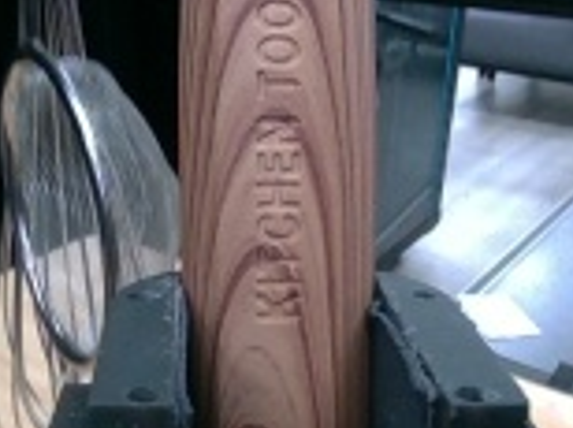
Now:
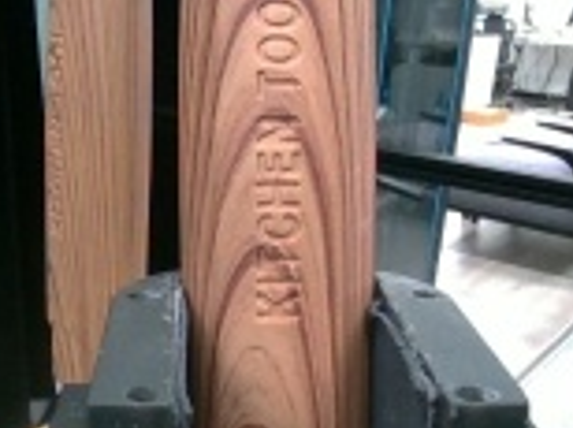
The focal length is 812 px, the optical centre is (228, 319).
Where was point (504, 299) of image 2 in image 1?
[522, 154]
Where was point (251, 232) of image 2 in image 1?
moved
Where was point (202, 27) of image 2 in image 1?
moved
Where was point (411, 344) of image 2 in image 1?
on the gripper
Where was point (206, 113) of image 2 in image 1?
moved
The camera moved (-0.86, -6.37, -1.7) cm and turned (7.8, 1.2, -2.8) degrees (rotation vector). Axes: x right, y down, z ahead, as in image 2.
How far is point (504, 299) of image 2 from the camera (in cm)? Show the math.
Same point in image 1: (522, 154)
Lens distortion: small
With the camera's turn undone = (522, 154) rotated by (-7.8, -1.2, 2.8) degrees = (503, 281)
Disparity in y = 281 - 299 = -18 px
Pixels from centre = 281 - 319 = -38 px
Depth = (focal length · move down - pixels from centre · move ahead) / disparity = (812 · (-6.37) - (-38) · (-1.7)) / (-18) = (-5172.44 - 64.6) / (-18) = -5237.04 / (-18) = 290.9 cm
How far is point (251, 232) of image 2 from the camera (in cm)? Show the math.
Same point in image 1: it moved, so can't triangulate
Estimated depth ≈ 9.2 cm
